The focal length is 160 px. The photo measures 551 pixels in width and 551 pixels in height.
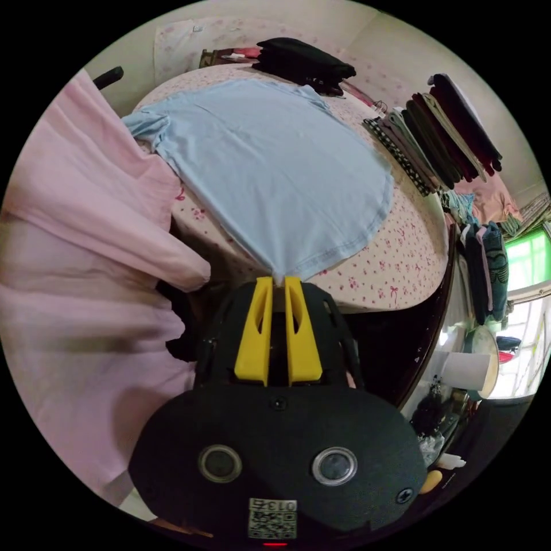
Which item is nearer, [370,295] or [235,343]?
[235,343]

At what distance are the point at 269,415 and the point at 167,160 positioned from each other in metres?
0.300

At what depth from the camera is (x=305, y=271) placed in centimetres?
19.2

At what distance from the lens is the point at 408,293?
26.0 centimetres

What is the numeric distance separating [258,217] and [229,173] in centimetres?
8.2

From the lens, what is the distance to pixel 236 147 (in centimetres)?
19.8

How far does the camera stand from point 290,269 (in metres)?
0.187

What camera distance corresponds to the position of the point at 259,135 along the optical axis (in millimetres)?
214

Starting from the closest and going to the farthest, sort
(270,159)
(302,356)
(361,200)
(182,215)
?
(302,356) < (182,215) < (270,159) < (361,200)

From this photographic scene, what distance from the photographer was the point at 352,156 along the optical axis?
282 mm

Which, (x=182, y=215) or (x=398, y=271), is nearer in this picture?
(x=182, y=215)

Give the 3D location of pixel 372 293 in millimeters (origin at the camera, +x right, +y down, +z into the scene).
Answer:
(152, 20, 226)

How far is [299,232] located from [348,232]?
85 millimetres

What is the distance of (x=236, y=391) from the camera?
0.048m

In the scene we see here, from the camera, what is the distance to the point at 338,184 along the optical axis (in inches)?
9.48

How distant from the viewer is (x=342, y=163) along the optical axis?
26.1 centimetres

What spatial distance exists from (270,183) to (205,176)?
92 millimetres

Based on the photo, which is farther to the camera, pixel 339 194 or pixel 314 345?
pixel 339 194

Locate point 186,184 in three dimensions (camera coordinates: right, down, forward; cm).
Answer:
(-11.9, -12.7, 17.2)

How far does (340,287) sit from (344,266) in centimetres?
3.3

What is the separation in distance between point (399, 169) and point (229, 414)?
0.690m

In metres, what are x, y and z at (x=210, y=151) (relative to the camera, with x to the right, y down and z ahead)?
(-0.100, -0.195, 0.187)

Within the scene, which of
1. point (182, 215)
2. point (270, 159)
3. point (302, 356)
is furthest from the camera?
point (270, 159)
